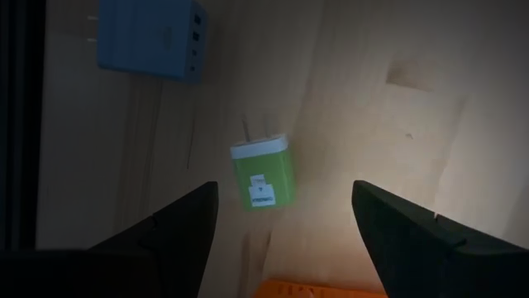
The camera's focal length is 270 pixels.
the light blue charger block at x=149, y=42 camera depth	15cm.
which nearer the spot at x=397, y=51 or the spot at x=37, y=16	The spot at x=397, y=51.
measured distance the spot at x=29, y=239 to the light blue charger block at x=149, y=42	19cm.
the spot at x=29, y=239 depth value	21cm.
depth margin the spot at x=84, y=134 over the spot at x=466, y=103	4cm.
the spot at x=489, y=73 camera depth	15cm.
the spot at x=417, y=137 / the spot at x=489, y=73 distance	5cm.
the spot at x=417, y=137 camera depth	16cm.
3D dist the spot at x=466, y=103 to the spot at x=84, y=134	25cm.
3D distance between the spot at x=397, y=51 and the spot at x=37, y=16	24cm.
